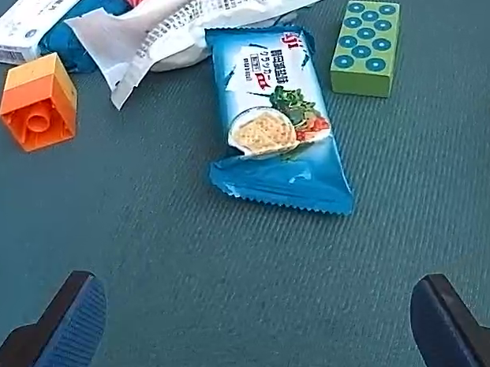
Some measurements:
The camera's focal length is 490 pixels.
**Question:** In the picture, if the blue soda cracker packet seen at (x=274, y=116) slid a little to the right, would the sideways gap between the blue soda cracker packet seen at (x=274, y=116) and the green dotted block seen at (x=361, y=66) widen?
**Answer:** no

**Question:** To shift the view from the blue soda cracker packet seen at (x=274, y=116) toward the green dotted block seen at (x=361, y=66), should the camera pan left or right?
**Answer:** right

